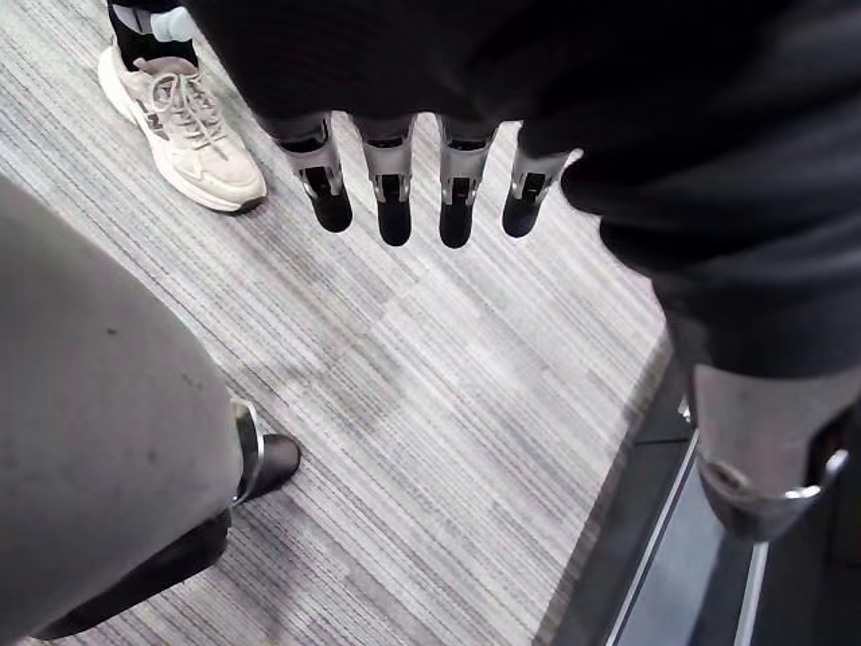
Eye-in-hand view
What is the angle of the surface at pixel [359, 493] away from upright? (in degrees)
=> 90
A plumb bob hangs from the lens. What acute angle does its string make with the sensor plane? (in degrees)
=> 61
